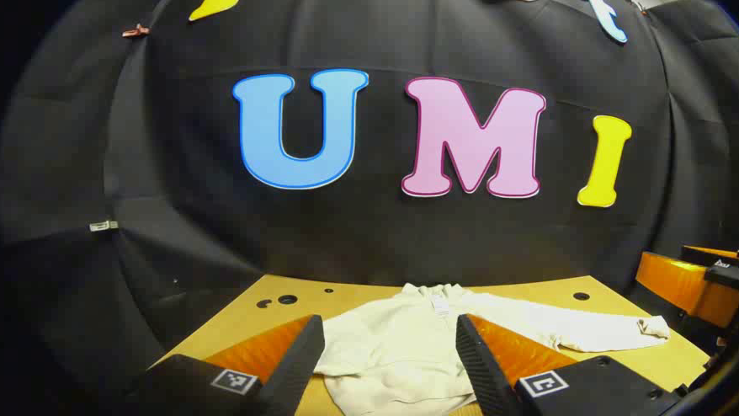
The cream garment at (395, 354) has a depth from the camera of 0.445 m.
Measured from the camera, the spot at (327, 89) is 0.556 m away.
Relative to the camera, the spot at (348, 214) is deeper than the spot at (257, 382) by 0.591 m.
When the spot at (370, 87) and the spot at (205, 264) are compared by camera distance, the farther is the spot at (205, 264).
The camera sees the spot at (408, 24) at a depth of 0.496 m.
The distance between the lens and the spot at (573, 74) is 0.469 m.
